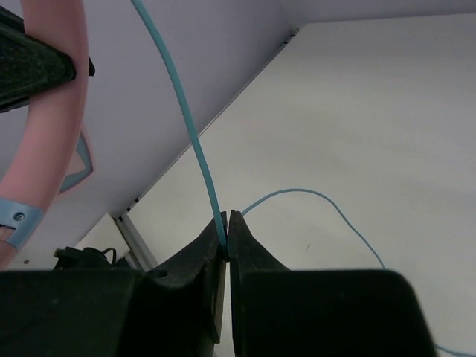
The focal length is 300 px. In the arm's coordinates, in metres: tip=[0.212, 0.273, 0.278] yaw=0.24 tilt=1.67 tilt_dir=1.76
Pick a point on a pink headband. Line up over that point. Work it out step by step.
Pink headband: pixel (30, 185)
Going straight down, the gripper lands at: (357, 352)
Error right in the image ~ -0.095 m
Error up in the image ~ 0.020 m
Image right, in the arm's axes = (cos(yaw), sin(yaw)) = (cos(0.24), sin(0.24)) = (0.971, 0.238)
Image up, in the arm's axes = (-sin(yaw), cos(yaw)) = (-0.238, 0.971)
Move = error right * image right + error up * image up = -0.095 * (0.971, 0.238) + 0.020 * (-0.238, 0.971) = (-0.097, -0.003) m
Goal = tip + move = (0.212, 0.273) + (-0.097, -0.003) = (0.115, 0.270) m
Length of the move = sqrt((-0.097)**2 + (-0.003)**2) = 0.097 m
Already lined up (within 0.02 m)? 0.097 >= 0.02, so no
